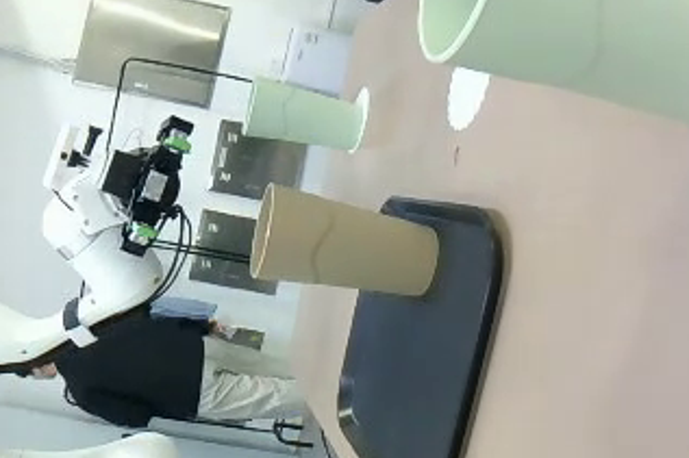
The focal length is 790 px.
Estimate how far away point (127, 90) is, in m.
4.27
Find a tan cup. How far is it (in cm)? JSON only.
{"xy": [316, 239], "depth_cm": 66.6}
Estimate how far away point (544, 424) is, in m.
0.47
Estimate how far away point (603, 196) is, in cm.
44.0
